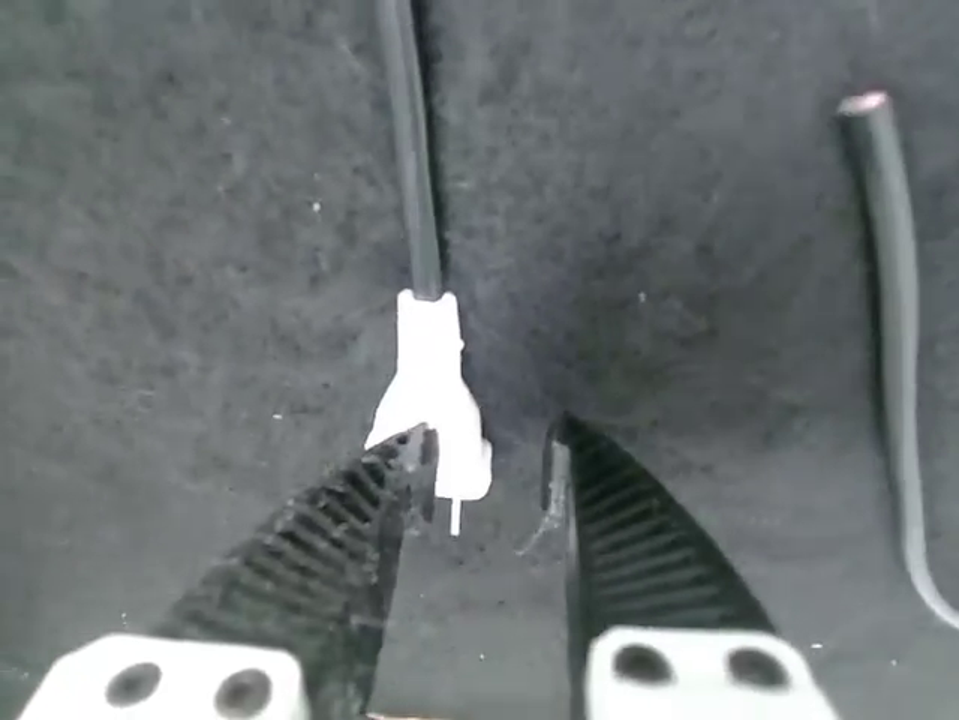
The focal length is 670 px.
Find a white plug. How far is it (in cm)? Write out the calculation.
Location: (427, 390)
Edges: (373, 425), (476, 402)
Apparent span = sqrt((476 - 373)^2 + (425 - 402)^2) = 106 px
Physical span ≈ 2.1 cm
Depth = focal length * physical span / apparent span = 670 * 2.1 / 106 = 13.3 cm
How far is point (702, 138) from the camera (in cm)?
9.1
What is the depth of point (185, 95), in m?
0.09
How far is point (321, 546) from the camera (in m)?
0.10
